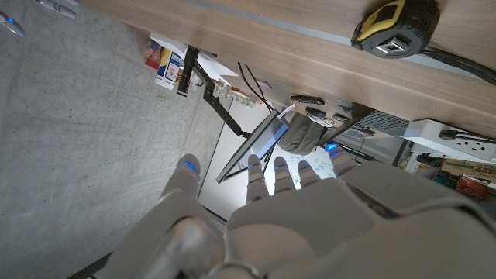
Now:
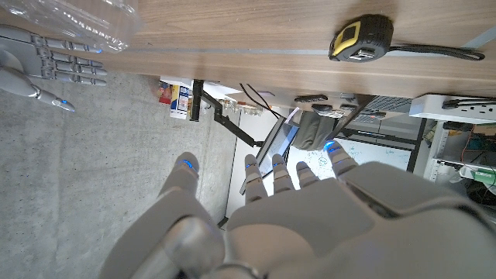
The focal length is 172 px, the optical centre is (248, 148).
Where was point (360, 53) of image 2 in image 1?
[394, 41]
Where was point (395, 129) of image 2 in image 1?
[375, 151]
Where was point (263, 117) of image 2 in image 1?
[254, 109]
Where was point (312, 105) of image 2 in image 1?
[306, 108]
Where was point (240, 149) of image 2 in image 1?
[225, 136]
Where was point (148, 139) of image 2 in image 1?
[126, 101]
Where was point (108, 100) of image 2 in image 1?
[83, 44]
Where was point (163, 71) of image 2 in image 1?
[154, 26]
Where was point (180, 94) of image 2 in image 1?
[170, 61]
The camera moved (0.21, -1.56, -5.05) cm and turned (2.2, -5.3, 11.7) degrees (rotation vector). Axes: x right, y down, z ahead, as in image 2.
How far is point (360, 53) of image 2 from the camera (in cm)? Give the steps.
Match in image 1: (394, 41)
Lens distortion: small, but non-square pixels can throw off triangulation
Depth by eye ≈ 23.2 cm
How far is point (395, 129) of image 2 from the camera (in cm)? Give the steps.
Match in image 1: (375, 151)
Lens distortion: small
Without the rotation = (375, 151) rotated by (-2.2, 5.3, -11.7) degrees = (400, 129)
Disparity in x = 400 - 395 = 5 px, too small to triangulate
Depth by eye ≈ 178.9 cm
